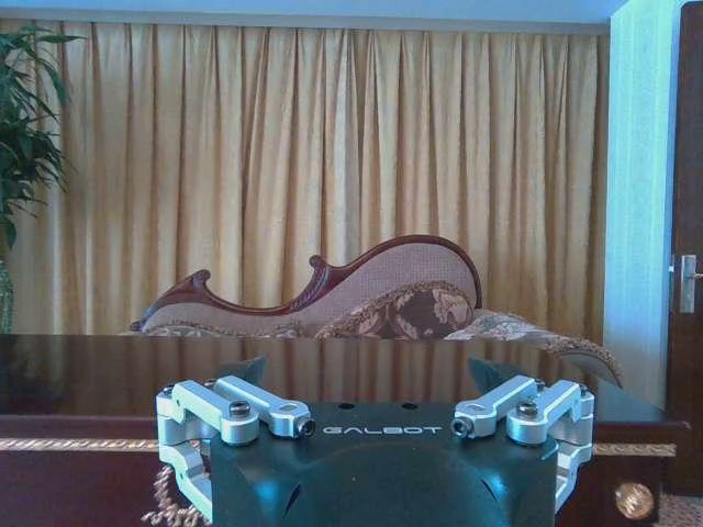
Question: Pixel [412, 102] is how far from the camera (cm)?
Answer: 267.2 cm.

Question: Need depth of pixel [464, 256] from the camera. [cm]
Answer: 213.9 cm.

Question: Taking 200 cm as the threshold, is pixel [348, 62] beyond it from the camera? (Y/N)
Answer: Y.

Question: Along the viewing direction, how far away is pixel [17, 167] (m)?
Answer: 2.008 m.

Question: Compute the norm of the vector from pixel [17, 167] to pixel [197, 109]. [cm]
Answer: 101.3 cm.

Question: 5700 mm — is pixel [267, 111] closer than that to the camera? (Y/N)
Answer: Y.

